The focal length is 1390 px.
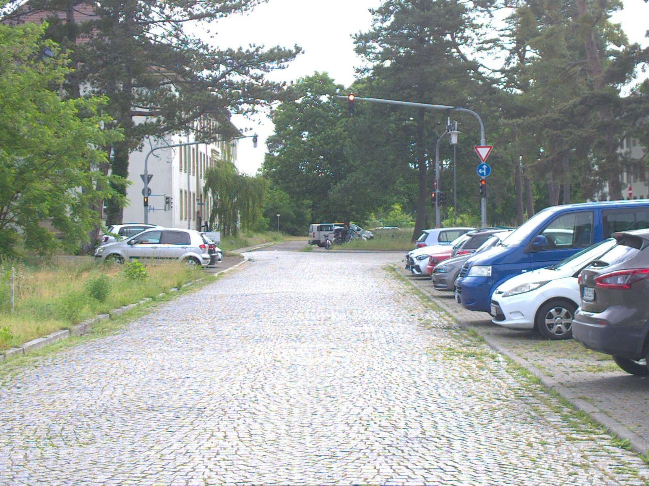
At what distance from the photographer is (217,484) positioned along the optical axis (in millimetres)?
8302

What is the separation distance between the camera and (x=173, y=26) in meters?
67.4

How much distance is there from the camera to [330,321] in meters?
22.8

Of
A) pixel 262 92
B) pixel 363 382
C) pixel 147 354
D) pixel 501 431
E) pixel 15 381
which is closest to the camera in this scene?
pixel 501 431

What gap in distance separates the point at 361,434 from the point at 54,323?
1130cm

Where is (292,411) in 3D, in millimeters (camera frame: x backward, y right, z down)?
(-11458, -263, 1379)

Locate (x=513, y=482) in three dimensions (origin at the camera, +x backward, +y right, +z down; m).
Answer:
(-8.45, 1.15, 1.45)

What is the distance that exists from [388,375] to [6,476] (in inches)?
250

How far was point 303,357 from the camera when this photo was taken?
16275mm

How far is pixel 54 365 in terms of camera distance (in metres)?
16.3

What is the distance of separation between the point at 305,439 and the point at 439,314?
50.4ft

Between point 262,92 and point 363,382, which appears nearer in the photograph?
point 363,382

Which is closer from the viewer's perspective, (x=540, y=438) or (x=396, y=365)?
(x=540, y=438)

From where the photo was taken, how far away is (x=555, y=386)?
46.5ft

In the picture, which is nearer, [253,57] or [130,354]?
[130,354]

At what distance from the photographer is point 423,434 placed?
33.7ft

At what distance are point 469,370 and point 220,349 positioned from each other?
12.2 ft

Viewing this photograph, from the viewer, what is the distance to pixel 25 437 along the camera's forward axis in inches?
411

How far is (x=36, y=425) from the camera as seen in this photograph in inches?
433

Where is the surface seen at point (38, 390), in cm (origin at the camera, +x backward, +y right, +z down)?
(-1337, -275, 142)

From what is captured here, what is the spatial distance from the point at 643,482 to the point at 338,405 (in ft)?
11.9

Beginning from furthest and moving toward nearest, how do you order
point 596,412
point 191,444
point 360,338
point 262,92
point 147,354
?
point 262,92 → point 360,338 → point 147,354 → point 596,412 → point 191,444

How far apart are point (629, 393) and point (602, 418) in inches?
71.2
